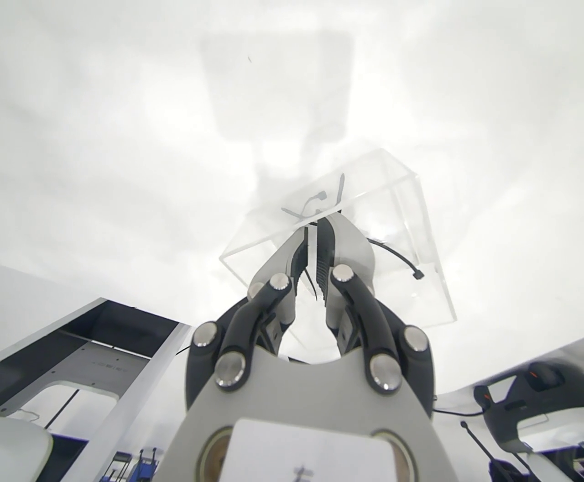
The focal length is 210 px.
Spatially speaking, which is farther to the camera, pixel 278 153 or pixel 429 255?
pixel 429 255

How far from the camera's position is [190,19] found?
8.7 cm

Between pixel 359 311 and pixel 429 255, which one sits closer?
pixel 359 311

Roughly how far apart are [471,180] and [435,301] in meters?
0.106

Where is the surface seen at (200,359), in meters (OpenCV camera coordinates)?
(-0.034, 0.042, 0.064)

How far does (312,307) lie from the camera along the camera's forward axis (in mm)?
186

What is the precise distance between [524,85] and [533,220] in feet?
0.268

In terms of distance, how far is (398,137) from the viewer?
0.348ft

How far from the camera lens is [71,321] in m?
0.429

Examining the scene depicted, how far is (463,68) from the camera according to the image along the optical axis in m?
0.089

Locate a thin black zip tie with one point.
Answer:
(402,257)

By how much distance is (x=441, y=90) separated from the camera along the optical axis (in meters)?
0.094

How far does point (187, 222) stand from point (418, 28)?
0.164 metres

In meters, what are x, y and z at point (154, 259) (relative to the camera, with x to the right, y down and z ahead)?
(-0.127, 0.028, 0.166)

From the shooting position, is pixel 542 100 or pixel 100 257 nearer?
pixel 542 100

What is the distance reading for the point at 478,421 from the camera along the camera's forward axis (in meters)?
1.940

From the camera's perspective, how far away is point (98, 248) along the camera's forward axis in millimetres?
163

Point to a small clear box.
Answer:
(431,246)

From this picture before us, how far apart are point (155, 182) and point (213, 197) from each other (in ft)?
0.122
